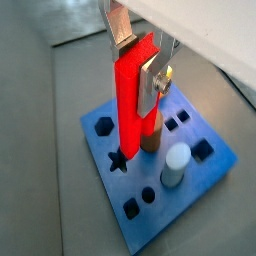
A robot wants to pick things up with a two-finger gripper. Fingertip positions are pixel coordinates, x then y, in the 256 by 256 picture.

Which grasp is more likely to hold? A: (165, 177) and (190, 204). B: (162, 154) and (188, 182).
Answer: B

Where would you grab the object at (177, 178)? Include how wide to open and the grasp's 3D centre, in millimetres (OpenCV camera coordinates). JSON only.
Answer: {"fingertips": [[161, 155], [188, 181]], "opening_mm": 52, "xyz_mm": [82, 49, 260]}

